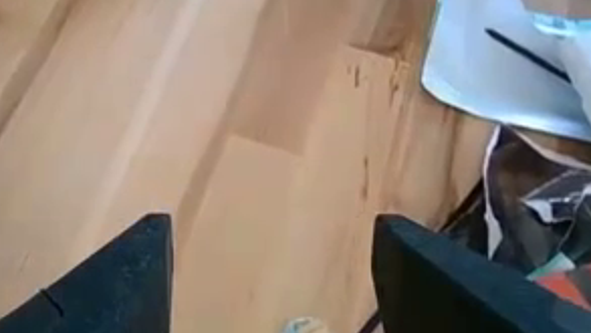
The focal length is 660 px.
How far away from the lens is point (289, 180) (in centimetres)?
34.6

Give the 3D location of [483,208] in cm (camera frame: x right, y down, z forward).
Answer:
(9.2, 2.1, 34.7)

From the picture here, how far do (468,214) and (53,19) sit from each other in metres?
0.26

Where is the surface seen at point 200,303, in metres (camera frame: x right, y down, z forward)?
(-0.046, 0.065, 0.309)

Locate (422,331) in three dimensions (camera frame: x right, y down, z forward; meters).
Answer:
(0.015, 0.019, 0.081)

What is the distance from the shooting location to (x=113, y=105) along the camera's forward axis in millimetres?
351

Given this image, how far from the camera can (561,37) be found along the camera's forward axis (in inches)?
16.27

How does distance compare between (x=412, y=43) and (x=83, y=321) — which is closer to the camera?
(x=83, y=321)

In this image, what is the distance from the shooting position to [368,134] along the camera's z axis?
1.201 feet

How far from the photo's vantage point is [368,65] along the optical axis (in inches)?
15.26

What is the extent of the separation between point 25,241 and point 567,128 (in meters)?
0.30

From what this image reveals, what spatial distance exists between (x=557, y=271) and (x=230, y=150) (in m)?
0.17

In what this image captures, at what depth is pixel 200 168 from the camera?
1.119 ft

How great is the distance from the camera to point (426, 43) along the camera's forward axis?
40.1cm

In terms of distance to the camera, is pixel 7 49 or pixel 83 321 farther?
pixel 7 49

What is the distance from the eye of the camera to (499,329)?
7.4 cm

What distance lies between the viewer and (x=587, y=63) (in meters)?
0.37

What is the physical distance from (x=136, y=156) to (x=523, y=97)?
0.724 ft

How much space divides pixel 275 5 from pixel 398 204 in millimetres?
144

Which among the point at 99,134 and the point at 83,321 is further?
the point at 99,134

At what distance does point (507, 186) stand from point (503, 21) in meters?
0.12
